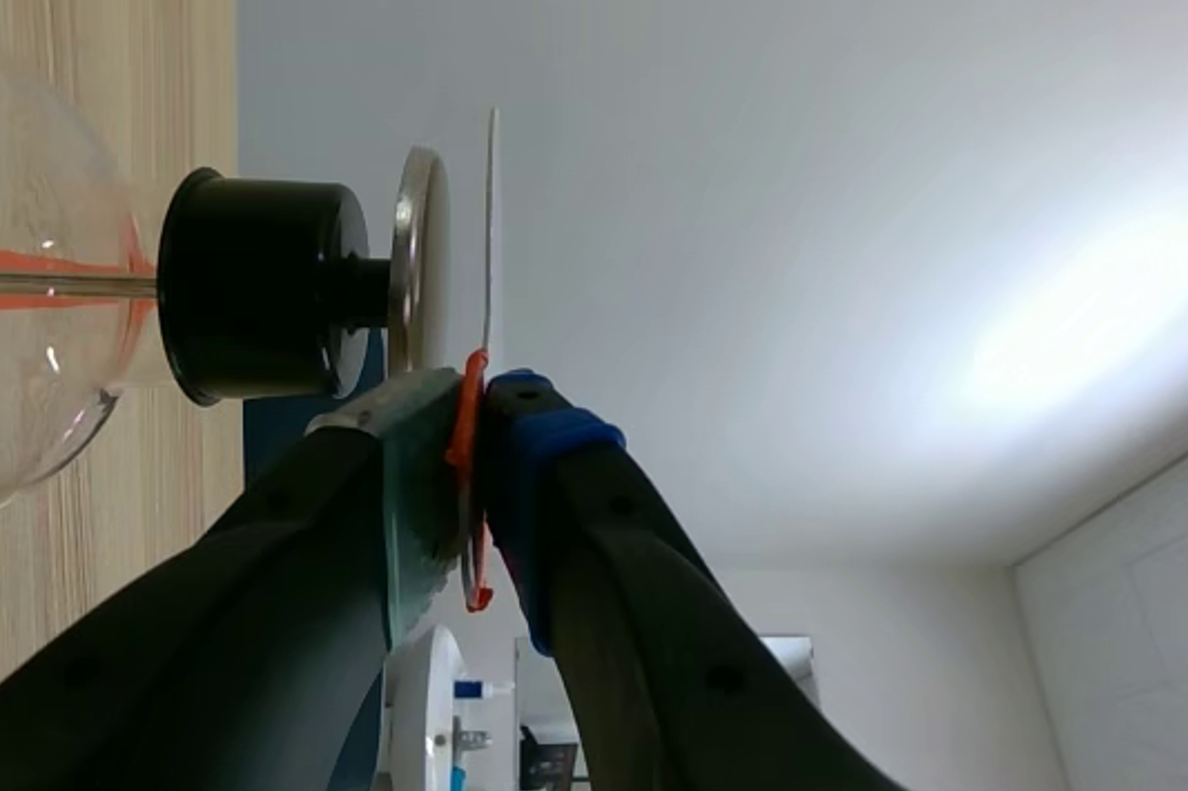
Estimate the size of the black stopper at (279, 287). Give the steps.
True size ~ 3.5 cm
Opposite edges: (157, 287), (386, 287)
Size in pixels = 386 - 157 = 229 px
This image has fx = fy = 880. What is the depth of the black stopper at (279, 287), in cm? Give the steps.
Depth = focal length * true size / size in pixels = 880 * 3.5 / 229 = 13.4 cm
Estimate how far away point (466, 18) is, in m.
1.100
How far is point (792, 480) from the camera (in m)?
2.292
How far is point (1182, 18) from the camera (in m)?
1.091
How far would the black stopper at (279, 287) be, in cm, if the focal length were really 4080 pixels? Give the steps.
Depth = focal length * true size / size in pixels = 4080 * 3.5 / 229 = 62.4 cm
